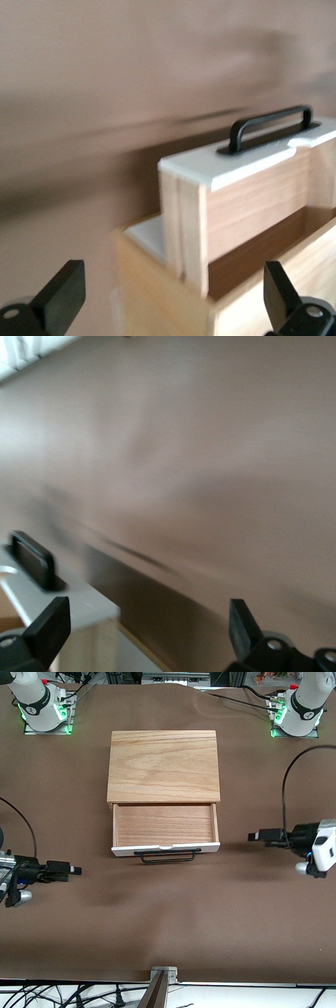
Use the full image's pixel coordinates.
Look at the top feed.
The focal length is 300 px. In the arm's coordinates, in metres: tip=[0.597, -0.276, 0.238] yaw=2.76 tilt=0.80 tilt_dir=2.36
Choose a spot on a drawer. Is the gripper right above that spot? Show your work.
Drawer: at (255, 195)
Where the gripper would land: (30, 151)
Offset right in the image ≈ 0.289 m
Offset up in the image ≈ -0.131 m
Image right, in the arm's axes = (cos(yaw), sin(yaw)) = (cos(2.76), sin(2.76)) = (-0.928, 0.372)
Image up, in the arm's axes = (-sin(yaw), cos(yaw)) = (-0.372, -0.928)
Move = offset right × image right + offset up × image up = 0.289 × (-0.928, 0.372) + (-0.131) × (-0.372, -0.928) = (-0.219, 0.229) m
Target = tip + move = (0.597, -0.276) + (-0.219, 0.229) = (0.378, -0.047) m
Length of the move = √((-0.219)² + 0.229²) = 0.317 m
Lined up (within 0.02 m)? 0.317 ≥ 0.02, so no
